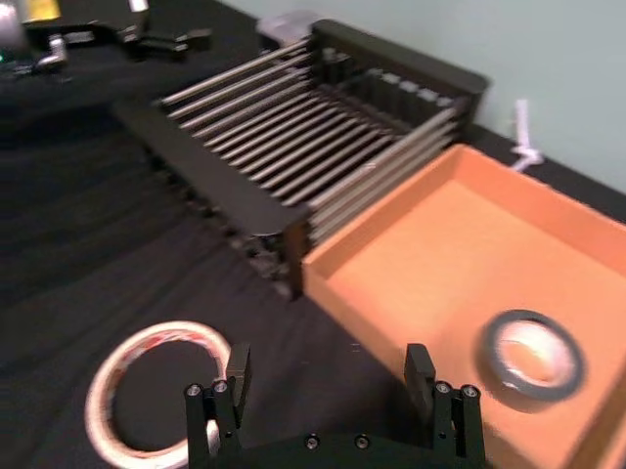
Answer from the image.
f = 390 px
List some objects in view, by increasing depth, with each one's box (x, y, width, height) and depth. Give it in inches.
gray tape roll: [477, 310, 108, 102], 8.8 in
white masking tape roll: [85, 321, 146, 148], 9.6 in
orange box: [304, 146, 322, 323], 13.0 in
white plastic hook: [512, 100, 32, 72], 15.4 in
black metal dish rack: [114, 21, 374, 276], 15.8 in
clear plastic container: [257, 10, 66, 37], 20.4 in

